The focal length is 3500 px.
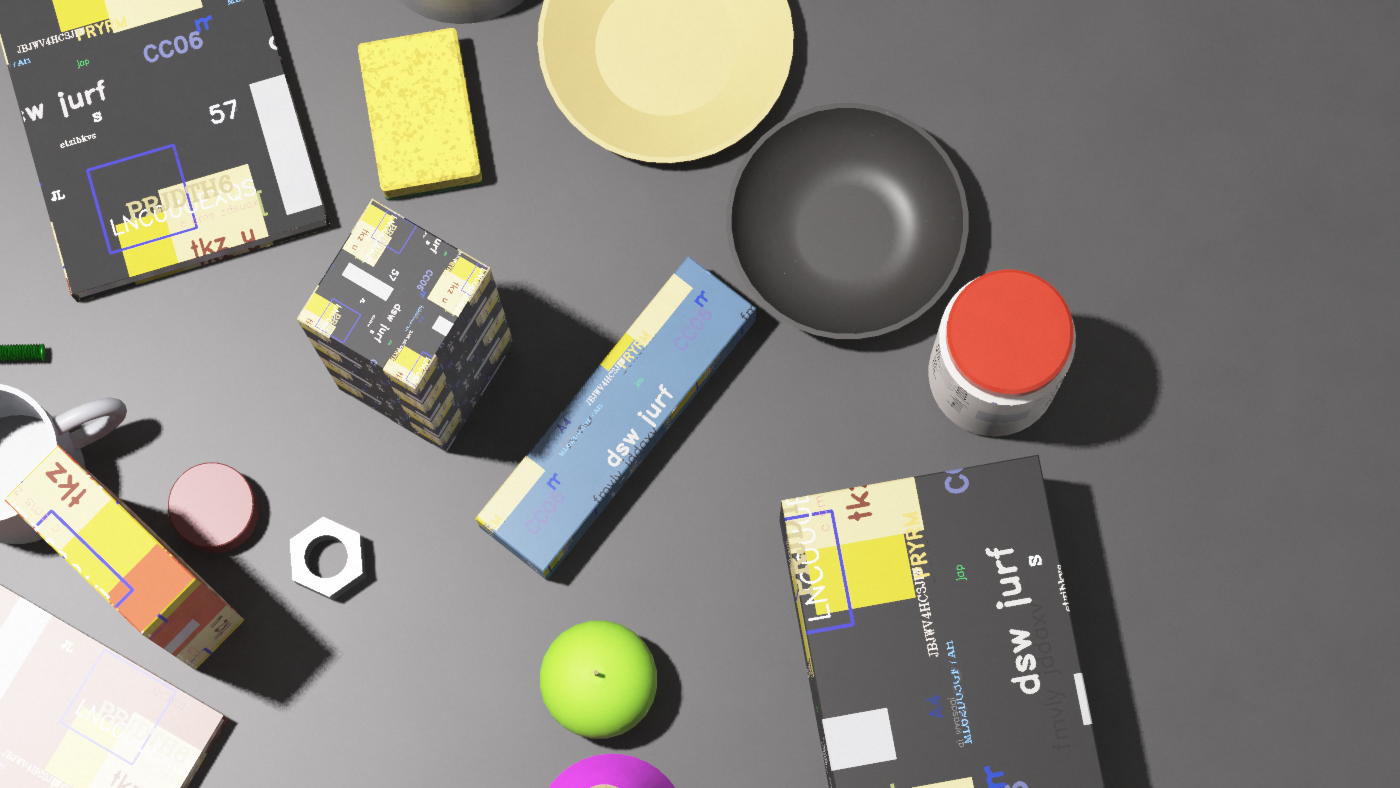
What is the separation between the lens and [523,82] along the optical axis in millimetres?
1997

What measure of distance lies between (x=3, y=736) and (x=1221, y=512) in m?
0.684

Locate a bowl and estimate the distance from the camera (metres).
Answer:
(847, 220), 1.978 metres

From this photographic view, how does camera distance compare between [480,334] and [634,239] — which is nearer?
[480,334]

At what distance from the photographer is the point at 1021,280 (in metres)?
1.846

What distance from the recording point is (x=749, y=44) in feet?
6.536

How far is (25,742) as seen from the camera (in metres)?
1.912

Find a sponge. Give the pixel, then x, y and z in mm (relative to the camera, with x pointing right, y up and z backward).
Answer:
[420, 114], at (-157, 157, -1967)

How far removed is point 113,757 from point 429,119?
39.5 cm

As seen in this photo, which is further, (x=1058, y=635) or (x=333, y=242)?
(x=333, y=242)

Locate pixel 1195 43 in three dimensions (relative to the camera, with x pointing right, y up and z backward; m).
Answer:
(0.283, 0.200, -1.999)

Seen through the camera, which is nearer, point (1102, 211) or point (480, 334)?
point (480, 334)

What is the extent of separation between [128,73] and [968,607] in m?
0.563

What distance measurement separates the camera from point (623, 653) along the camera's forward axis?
6.181ft

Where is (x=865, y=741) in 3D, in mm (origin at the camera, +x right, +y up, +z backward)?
(88, -184, -1853)

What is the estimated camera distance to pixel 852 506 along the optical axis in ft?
6.153

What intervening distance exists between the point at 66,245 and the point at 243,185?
0.342 ft

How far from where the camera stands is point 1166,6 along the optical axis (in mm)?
2003

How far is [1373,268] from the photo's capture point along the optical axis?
1.975 metres
